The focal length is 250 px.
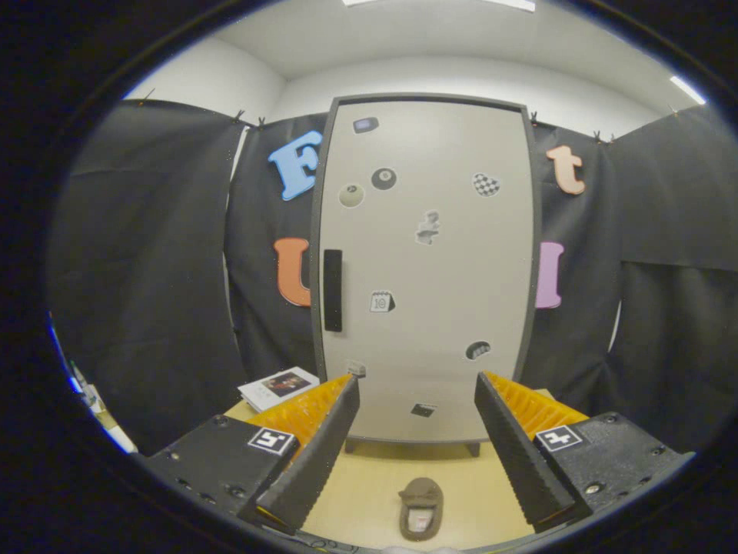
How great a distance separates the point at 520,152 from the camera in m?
0.337

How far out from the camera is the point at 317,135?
38.41 inches

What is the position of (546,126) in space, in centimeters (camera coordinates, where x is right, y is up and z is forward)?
(81.2, 86.2, 73.1)

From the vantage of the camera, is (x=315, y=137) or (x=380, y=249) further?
(x=315, y=137)

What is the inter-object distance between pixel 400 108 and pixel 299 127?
35.42 inches

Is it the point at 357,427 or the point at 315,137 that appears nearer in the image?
the point at 357,427

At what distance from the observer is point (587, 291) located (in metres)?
0.766

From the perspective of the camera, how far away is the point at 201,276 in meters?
0.926

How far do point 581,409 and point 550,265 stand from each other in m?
0.866

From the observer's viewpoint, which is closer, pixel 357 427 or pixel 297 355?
pixel 357 427

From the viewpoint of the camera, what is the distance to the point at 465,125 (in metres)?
0.352

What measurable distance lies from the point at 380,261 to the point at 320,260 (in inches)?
4.14

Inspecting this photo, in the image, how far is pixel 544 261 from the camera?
82.1cm

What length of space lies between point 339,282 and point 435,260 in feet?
0.537

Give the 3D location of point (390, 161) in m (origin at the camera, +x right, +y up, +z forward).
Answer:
(0.029, 0.229, 0.387)

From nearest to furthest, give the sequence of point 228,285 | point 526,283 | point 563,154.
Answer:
point 526,283, point 563,154, point 228,285

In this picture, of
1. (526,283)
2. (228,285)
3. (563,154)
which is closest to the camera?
(526,283)

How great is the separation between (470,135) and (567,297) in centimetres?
92.0

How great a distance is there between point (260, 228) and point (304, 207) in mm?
243

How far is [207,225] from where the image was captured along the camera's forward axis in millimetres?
932

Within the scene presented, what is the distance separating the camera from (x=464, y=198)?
1.208ft

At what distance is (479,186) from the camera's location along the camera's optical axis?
0.361m

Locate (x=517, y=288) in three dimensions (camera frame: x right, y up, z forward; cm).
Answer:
(24.8, -2.1, 36.2)
